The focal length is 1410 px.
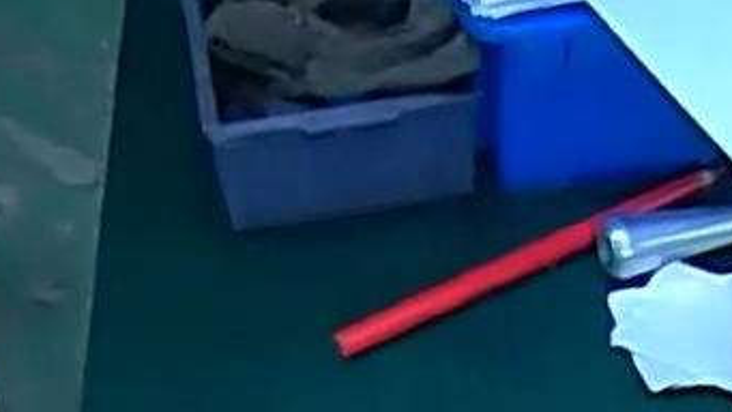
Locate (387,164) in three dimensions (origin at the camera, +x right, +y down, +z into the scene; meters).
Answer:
(0.008, -0.015, 0.503)

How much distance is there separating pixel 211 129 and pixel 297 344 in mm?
76

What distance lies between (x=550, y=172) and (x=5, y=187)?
1.574 m

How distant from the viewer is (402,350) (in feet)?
1.556

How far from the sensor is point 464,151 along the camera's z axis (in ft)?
1.654

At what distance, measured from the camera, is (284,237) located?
51.9cm

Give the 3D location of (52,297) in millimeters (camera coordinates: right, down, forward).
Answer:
(-374, 111, 1774)

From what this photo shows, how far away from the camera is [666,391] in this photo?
447 millimetres

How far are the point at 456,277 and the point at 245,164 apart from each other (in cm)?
8.1

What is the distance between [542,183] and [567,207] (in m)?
0.015

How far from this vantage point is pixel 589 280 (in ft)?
1.584

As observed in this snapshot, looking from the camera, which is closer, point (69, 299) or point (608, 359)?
point (608, 359)

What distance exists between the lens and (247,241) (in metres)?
0.516

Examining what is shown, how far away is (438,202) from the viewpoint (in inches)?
20.23

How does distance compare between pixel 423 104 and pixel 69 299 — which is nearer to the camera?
pixel 423 104

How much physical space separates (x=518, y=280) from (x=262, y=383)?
0.094 m

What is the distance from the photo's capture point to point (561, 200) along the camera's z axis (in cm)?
52.6

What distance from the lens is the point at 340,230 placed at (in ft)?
1.696

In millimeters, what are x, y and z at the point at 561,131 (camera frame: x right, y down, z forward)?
(69, -27, 502)

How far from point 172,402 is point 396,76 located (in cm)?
13.3
